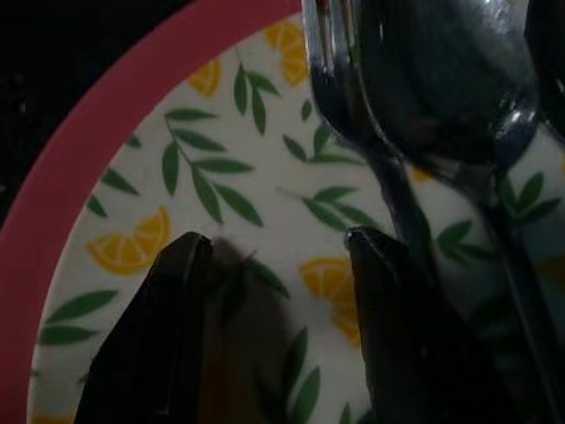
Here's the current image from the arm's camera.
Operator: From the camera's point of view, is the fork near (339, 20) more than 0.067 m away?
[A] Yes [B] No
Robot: [A]
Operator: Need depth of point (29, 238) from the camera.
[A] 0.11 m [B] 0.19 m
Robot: [A]
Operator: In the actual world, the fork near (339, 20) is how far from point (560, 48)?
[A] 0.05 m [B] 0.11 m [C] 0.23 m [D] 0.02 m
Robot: [A]
